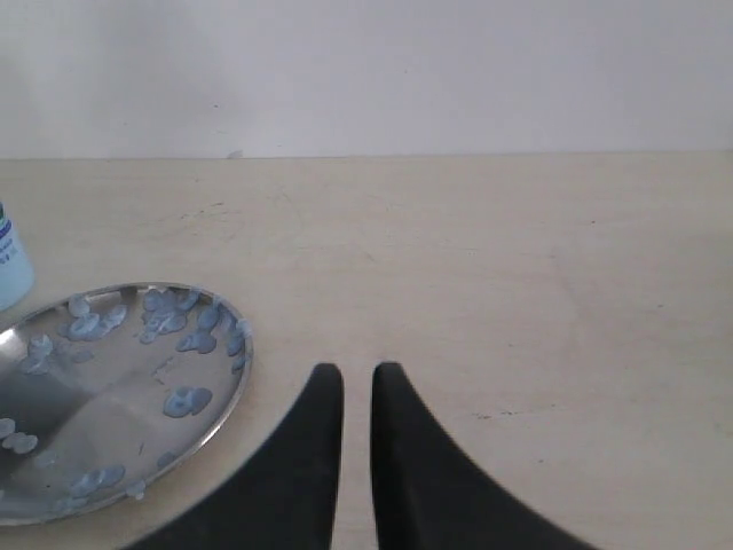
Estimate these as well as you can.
[request] Tell me the distance between the camera and pixel 54,517. Use m.
[reply] 0.289
[request] Compute the norm of the vector from pixel 667,62 to pixel 23,50. Use m.
[reply] 0.675
[request] Quick one: depth of pixel 23,50? Use m.
[reply] 0.613
[request] distance between pixel 633,91 and pixel 54,517? Use m.
[reply] 0.617
